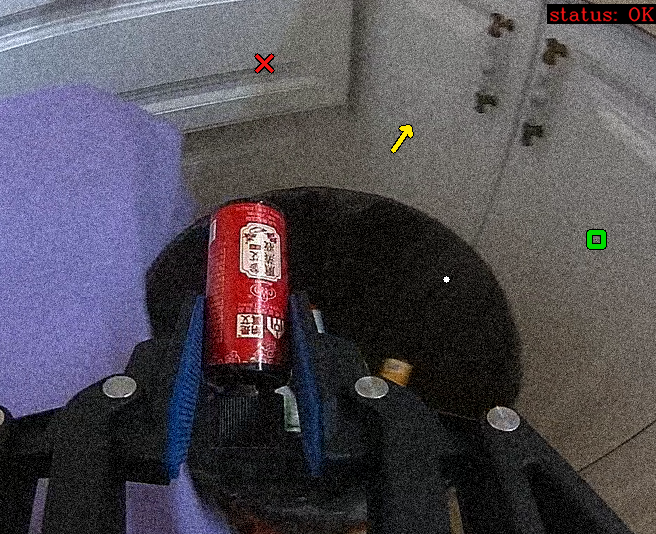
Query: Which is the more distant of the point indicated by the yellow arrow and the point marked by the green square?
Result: the point indicated by the yellow arrow
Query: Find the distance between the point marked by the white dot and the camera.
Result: around 13.7 inches
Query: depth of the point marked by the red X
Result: around 24.5 inches
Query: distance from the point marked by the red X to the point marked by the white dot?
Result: around 18.5 inches
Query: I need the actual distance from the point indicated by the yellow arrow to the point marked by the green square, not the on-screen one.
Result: around 13.9 inches
